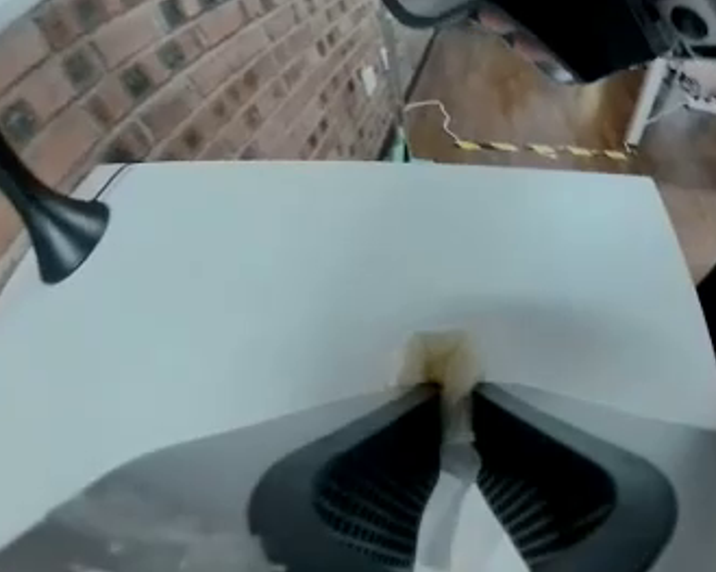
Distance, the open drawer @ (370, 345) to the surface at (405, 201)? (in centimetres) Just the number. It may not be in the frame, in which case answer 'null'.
null
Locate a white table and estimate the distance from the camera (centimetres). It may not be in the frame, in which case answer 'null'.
(284, 286), 20.6 cm
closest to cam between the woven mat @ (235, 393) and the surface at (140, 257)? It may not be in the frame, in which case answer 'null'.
null
